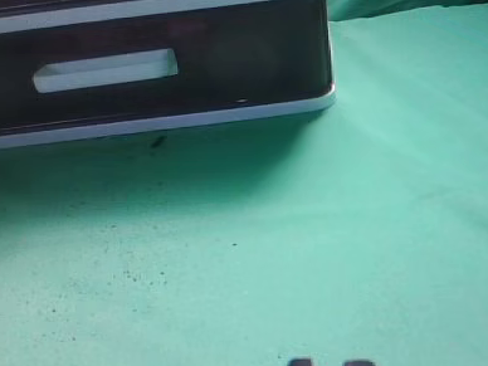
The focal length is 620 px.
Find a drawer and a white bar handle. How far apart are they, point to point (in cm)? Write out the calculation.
Drawer: at (254, 59), depth ≈ 46.8 cm
White bar handle: at (150, 64), depth ≈ 43.8 cm
Offset in the image plane ≈ 7.1 cm
Depth offset = 46.8 - 43.8 = 3.0 cm
Distance = √(offset in the image plane² + depth offset²) = √(7.1² + 3.0²) = 7.7 cm
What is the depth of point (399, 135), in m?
0.442
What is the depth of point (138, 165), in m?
0.452
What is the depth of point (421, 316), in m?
0.298
